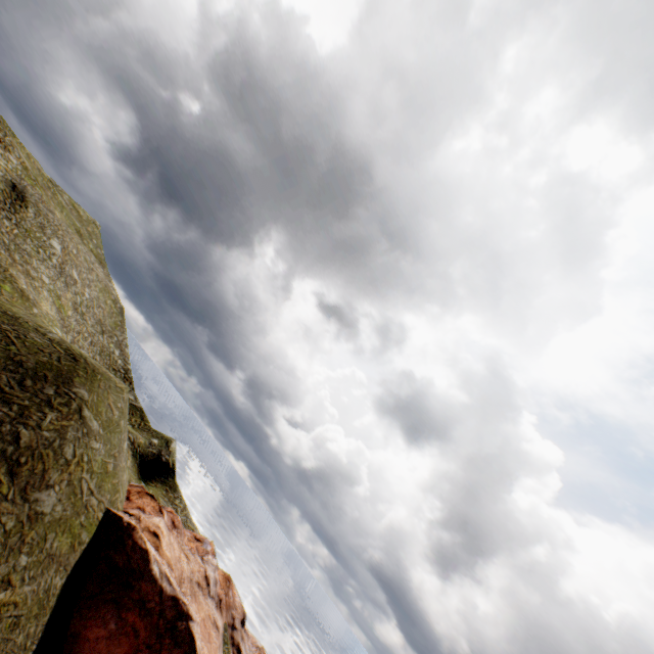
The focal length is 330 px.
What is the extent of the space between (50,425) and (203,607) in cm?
2170

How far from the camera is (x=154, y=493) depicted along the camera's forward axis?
38.6 meters

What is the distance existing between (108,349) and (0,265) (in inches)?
880

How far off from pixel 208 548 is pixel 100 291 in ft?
141

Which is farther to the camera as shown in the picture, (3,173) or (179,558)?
(3,173)

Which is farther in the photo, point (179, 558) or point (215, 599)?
point (215, 599)

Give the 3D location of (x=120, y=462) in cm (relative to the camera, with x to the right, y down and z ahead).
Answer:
(-1660, 1086, 2623)

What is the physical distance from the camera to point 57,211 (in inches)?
2069

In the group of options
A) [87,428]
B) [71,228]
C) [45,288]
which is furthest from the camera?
[71,228]

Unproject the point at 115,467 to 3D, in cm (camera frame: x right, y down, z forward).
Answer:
(-1616, 1076, 2505)

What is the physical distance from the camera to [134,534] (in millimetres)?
22875

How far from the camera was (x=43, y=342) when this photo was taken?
78.8ft

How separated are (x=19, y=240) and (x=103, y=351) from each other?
711 inches

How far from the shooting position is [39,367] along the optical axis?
21.8 meters

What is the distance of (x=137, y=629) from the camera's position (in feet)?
66.4

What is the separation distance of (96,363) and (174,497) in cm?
2208

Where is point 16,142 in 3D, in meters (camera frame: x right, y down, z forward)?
(-47.45, -28.22, 50.03)

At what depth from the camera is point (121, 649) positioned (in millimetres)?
19344

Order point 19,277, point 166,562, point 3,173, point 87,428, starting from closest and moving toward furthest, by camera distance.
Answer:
point 87,428
point 166,562
point 19,277
point 3,173

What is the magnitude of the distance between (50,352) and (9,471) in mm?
8917

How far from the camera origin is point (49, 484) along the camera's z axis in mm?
19031

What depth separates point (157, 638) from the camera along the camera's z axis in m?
20.5

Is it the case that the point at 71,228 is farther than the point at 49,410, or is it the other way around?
the point at 71,228
